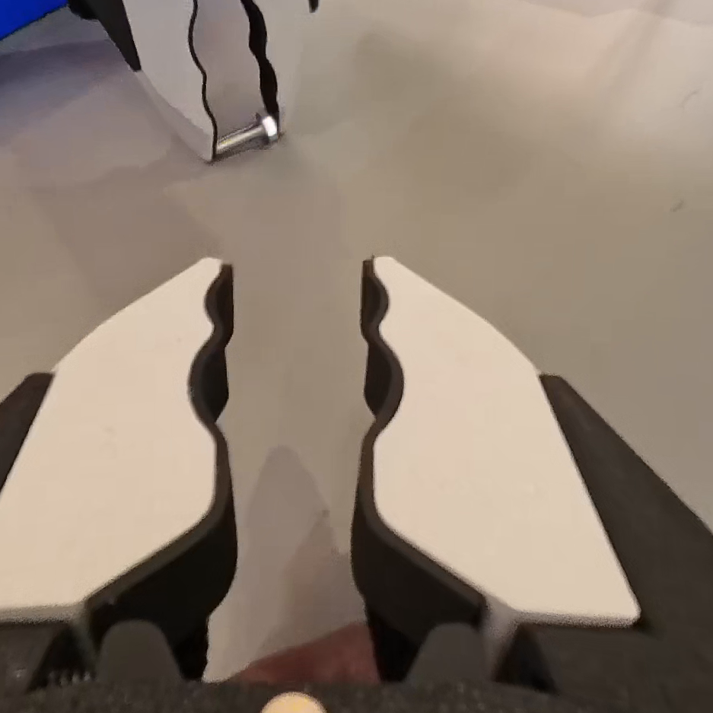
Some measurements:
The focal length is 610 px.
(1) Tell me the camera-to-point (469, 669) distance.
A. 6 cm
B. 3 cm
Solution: A. 6 cm
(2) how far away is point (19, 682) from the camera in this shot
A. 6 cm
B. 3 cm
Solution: A. 6 cm
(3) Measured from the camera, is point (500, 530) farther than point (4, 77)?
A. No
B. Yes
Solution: A. No
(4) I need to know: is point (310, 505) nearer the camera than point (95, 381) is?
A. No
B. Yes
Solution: A. No
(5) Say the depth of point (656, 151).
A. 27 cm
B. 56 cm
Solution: A. 27 cm
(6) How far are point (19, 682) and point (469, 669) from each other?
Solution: 4 cm
